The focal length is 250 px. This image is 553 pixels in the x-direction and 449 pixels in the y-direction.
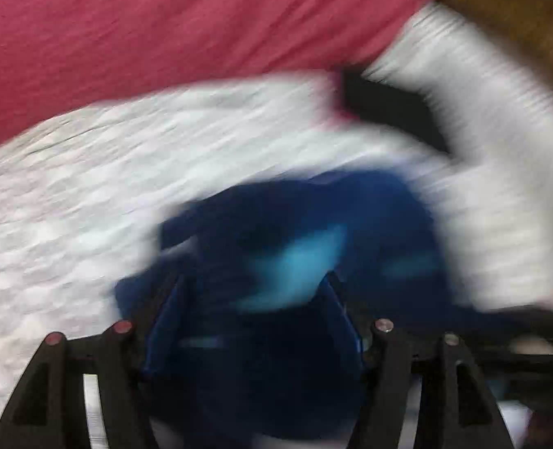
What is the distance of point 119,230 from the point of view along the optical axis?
220 millimetres

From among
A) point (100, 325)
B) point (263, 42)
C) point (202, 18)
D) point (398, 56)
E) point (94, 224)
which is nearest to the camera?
point (100, 325)

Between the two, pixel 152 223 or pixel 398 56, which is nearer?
pixel 152 223

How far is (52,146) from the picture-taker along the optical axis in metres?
0.271

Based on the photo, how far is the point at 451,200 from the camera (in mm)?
303

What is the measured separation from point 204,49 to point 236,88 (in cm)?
9.1

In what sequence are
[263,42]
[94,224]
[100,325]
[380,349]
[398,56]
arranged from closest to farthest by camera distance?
[380,349] < [100,325] < [94,224] < [263,42] < [398,56]

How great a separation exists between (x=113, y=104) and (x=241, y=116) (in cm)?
22.4

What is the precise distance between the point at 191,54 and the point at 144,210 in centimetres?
28.0

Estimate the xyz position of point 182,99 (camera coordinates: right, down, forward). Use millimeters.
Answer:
(-146, -201, 347)

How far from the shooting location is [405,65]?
46.7 centimetres

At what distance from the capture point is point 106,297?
179 millimetres

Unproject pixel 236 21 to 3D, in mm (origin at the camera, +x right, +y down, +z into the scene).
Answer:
(-57, -334, 309)

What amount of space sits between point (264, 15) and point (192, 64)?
15.3 centimetres

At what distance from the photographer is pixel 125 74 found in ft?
0.989

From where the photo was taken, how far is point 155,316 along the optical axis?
3.00 inches

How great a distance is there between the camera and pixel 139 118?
1.026ft

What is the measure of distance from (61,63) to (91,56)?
55 millimetres

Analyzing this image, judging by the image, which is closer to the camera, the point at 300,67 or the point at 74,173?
the point at 74,173

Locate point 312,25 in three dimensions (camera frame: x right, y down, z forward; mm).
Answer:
(79, -372, 363)

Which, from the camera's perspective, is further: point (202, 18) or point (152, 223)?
point (202, 18)

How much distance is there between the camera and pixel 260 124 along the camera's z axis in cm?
34.3

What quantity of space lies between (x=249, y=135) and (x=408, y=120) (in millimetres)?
283
